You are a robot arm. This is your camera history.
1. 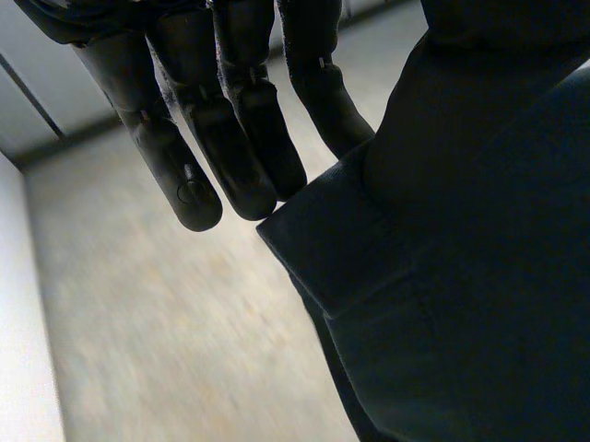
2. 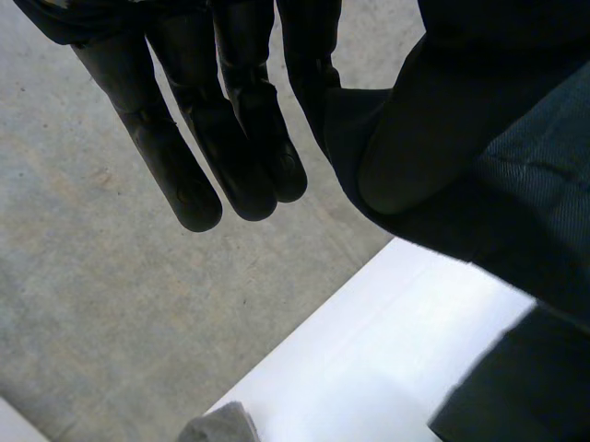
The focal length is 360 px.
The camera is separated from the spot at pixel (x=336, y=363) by 46.9 cm.
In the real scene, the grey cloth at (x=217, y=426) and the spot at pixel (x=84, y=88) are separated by 54.2 cm, point to point.
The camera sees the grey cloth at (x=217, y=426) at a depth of 47.0 cm.
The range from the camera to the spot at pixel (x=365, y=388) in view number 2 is 39.2 cm.
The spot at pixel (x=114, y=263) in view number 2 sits 58.3 cm from the camera.
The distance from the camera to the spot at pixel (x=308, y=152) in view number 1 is 104.5 cm.
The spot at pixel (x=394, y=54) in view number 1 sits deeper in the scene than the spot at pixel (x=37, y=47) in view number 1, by 21.6 cm.
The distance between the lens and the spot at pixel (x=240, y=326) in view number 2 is 63.5 cm.
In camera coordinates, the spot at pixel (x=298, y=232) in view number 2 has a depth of 66.1 cm.
